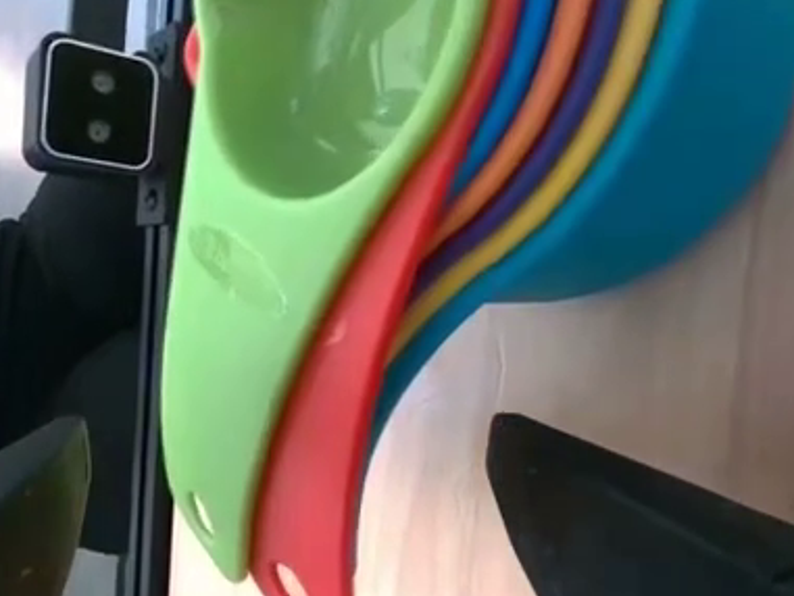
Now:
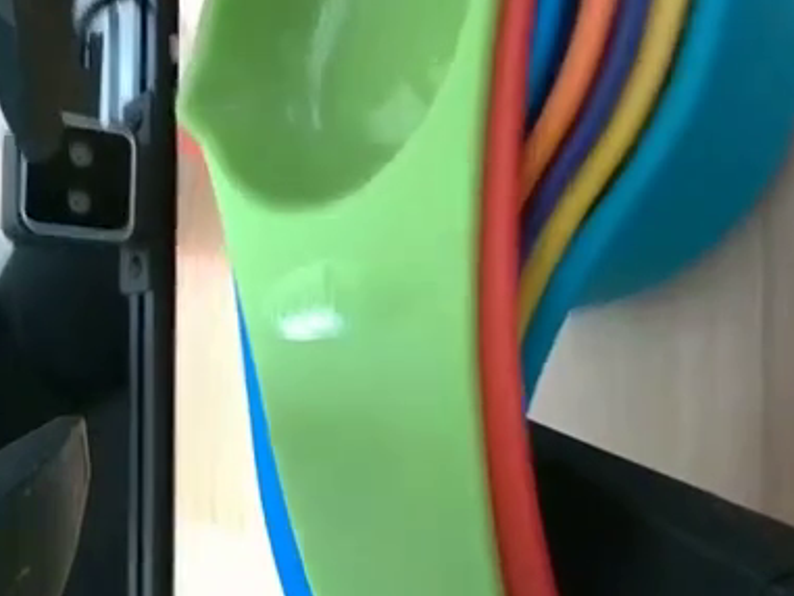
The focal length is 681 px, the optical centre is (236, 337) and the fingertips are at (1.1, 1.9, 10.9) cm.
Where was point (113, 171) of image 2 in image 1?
[135, 104]
